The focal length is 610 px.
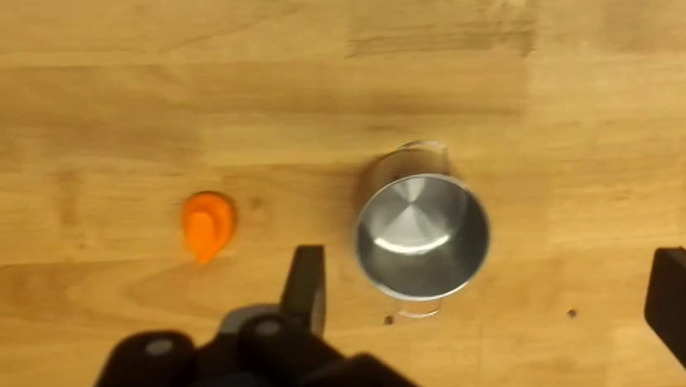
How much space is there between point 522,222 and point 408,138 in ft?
0.39

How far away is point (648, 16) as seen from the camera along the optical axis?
420mm

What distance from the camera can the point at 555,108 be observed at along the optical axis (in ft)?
1.46

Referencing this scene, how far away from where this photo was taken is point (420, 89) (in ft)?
1.44

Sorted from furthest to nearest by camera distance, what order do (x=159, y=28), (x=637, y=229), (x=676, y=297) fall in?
(x=637, y=229)
(x=159, y=28)
(x=676, y=297)

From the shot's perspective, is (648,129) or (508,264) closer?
(648,129)

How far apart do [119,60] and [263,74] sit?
0.324 ft

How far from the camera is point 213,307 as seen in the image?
0.51 meters

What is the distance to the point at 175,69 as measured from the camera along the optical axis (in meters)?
0.43

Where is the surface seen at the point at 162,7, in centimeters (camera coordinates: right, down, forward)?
(-12.1, -12.5, 41.7)

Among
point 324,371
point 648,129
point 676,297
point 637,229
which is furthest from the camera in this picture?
point 637,229

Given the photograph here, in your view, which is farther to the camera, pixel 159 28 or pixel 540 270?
pixel 540 270

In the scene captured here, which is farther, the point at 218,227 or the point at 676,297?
the point at 218,227

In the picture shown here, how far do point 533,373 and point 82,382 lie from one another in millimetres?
396

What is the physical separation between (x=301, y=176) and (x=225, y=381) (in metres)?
0.36

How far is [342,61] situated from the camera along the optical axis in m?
0.43

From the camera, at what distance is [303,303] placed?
126 mm

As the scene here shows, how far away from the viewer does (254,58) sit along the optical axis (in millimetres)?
430

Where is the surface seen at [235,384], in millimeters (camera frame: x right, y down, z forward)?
(-20, 35, 112)

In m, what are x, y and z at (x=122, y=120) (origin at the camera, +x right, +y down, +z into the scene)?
(-0.158, -0.052, 0.446)

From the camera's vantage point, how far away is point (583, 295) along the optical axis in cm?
50.5

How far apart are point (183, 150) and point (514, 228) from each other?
0.26 m

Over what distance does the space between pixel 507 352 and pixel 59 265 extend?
380 mm
